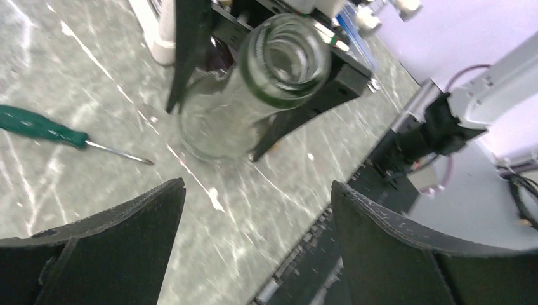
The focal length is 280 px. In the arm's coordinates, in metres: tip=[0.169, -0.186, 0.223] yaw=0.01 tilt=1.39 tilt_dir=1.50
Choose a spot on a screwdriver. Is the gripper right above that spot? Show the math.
Screwdriver: at (21, 121)
Spot straight below the gripper: (188, 246)
Gap right in the image ≈ -0.190 m
Gap up in the image ≈ 0.102 m
Image right, in the arm's axes = (cos(yaw), sin(yaw)) = (cos(0.01), sin(0.01)) = (1.000, 0.010)
Image up, in the arm's axes = (-sin(yaw), cos(yaw)) = (-0.010, 1.000)
Move = gap right · image right + gap up · image up = -0.190 · (1.000, 0.010) + 0.102 · (-0.010, 1.000) = (-0.191, 0.100) m
Target = tip + move = (0.169, -0.186) + (-0.191, 0.100) = (-0.022, -0.086) m
Distance to move = √((-0.191)² + 0.100²) = 0.216 m
Lined up (within 0.02 m)? 0.216 ≥ 0.02, so no
